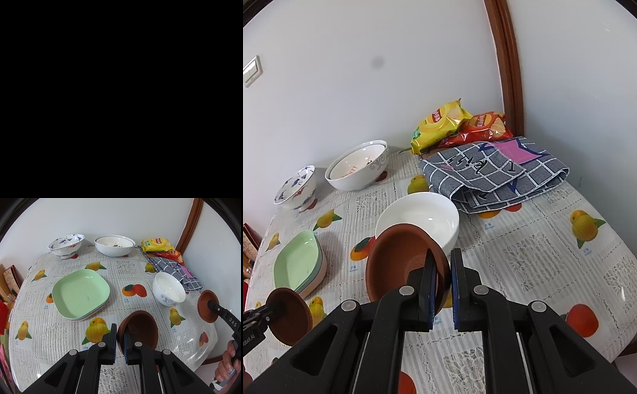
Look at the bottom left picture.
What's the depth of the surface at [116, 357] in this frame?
0.182 m

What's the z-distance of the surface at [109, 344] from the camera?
0.076 m

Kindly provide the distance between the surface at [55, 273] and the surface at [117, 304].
0.267 m

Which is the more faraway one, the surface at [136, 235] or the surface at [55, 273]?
the surface at [136, 235]

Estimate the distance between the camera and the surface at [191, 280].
0.362 m

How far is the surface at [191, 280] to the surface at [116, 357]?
0.482 m

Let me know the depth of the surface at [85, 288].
0.250 m

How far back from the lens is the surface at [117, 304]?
0.258 m

